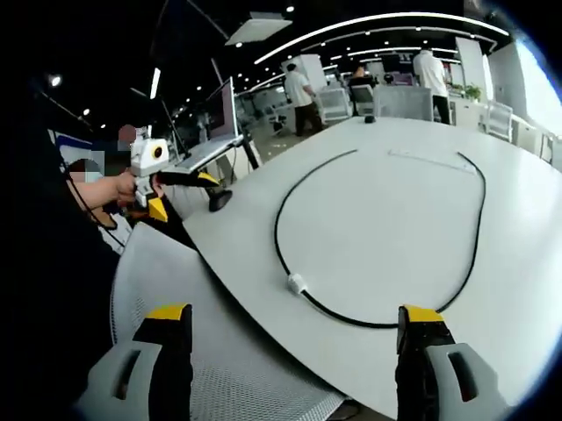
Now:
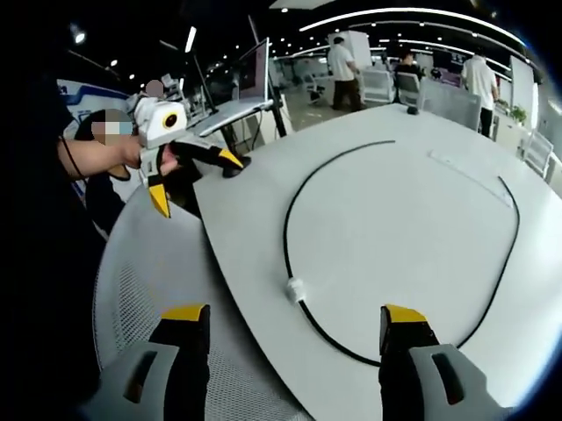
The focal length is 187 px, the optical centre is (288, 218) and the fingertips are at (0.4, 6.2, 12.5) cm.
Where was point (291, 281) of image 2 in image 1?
[290, 276]
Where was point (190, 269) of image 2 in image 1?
[197, 290]
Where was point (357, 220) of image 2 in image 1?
[337, 218]
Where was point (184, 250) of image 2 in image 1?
[188, 275]
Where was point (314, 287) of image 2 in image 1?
[314, 278]
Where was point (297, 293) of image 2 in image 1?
[299, 285]
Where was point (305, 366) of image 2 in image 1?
[322, 345]
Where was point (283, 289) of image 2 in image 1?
[285, 285]
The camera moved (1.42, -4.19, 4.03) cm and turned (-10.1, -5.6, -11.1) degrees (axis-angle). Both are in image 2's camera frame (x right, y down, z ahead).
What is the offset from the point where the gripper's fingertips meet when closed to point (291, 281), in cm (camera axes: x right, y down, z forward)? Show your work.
Match in image 1: (290, 276)
Lens distortion: small
Without the rotation = (290, 276) rotated by (10.1, 5.6, 11.1) degrees = (300, 243)
Disparity in y = 243 − 281 = -38 px
Pixels from centre = 243 − 218 = 25 px
Depth = (focal length × move down − pixels from centre × move ahead) / disparity = (187 × (-4.19) − 25 × 4.03) / (-38) = (-783.53 − 100.75) / (-38) = -884.28 / (-38) = 23.3 cm
Right of the camera ≈ 0.4 cm
Down from the camera ≈ 8.2 cm
From the fingertips = (right, down, depth) − fingertips = (0.4, 8.2, 23.3) − (0.4, 6.2, 12.5) = (0.0, 2.0, 10.8) cm
Between the fingers? no
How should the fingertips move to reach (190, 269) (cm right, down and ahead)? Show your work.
Match in image 1: (197, 290)
Lens distortion: noticeable, but triangulation still works here
Without the rotation = (197, 290) rotated by (10.1, 5.6, 11.1) degrees = (214, 237)
Disparity in y = 237 − 269 = -32 px
Pixels from centre = 237 − 218 = 19 px
Depth = (focal length × move down − pixels from centre × move ahead) / disparity = (187 × (-4.19) − 19 × 4.03) / (-32) = (-783.53 − 76.57) / (-32) = -860.1 / (-32) = 26.9 cm
Right of the camera ≈ -16.1 cm
Down from the camera ≈ 8.5 cm
From the fingertips = (right, down, depth) − fingertips = (-16.1, 8.5, 26.9) − (0.4, 6.2, 12.5) = (-16.5, 2.3, 14.4) cm
Between the fingers? no
